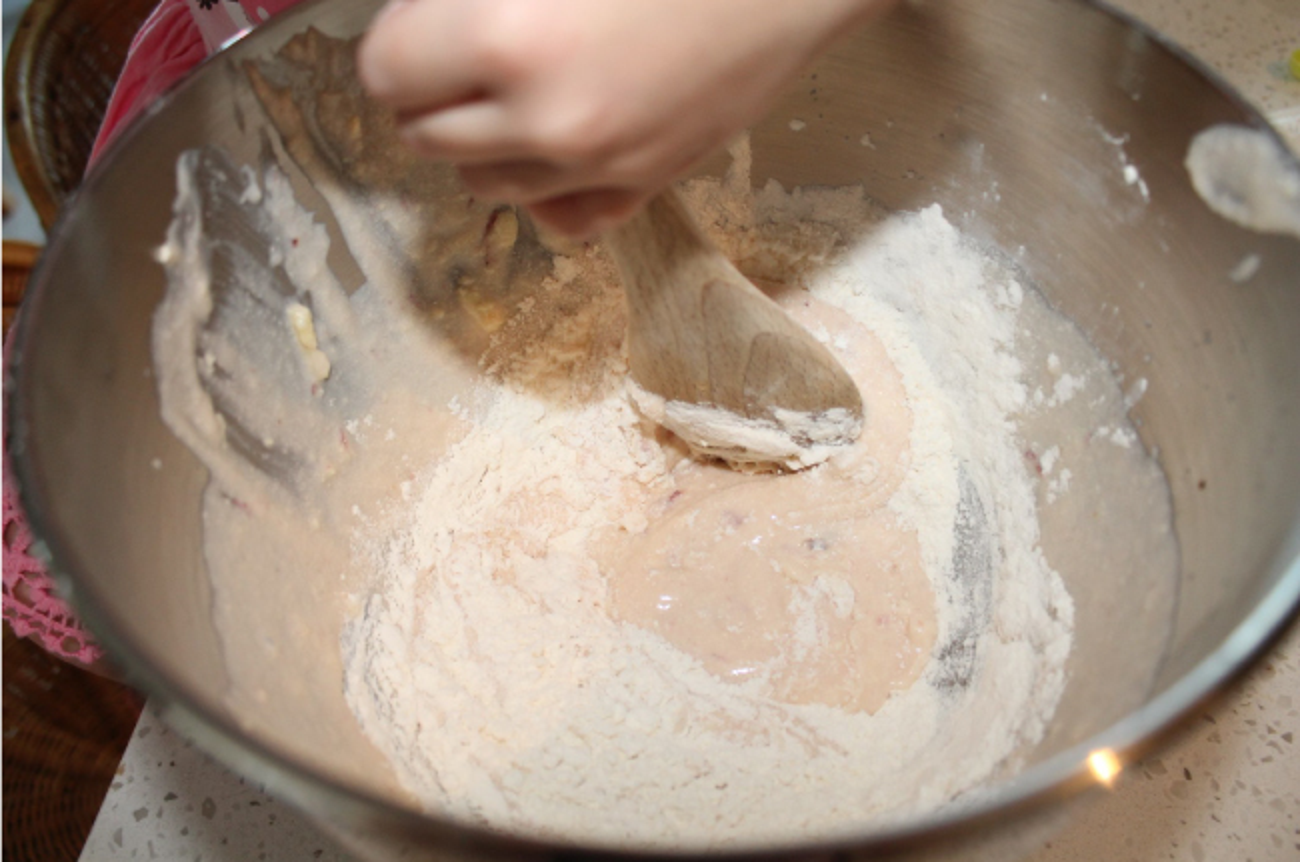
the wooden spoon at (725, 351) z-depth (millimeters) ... 294
